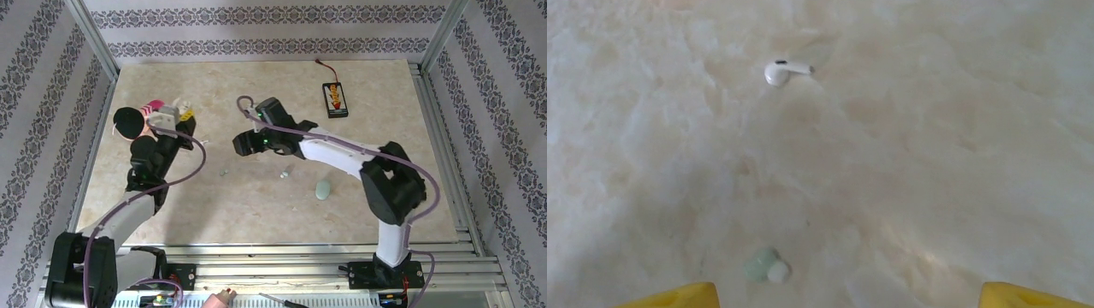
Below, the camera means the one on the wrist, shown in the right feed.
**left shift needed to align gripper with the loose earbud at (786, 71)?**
Yes

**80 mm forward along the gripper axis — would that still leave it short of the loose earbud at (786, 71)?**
Yes

